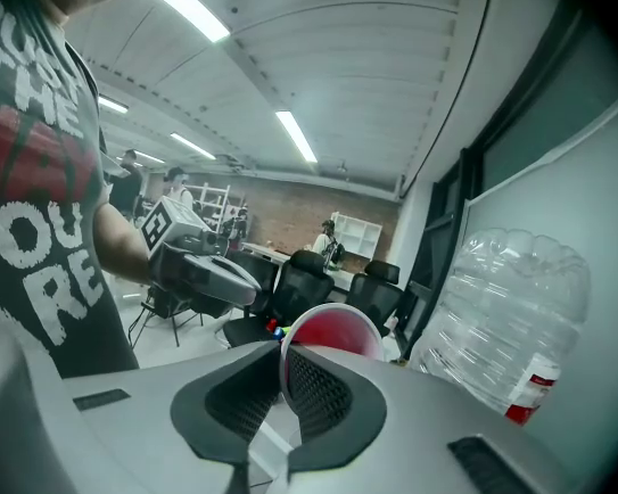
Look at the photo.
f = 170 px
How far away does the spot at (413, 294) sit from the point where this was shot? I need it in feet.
7
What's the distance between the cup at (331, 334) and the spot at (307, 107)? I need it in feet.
8
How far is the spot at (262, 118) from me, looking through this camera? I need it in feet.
7
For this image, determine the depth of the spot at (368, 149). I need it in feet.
8
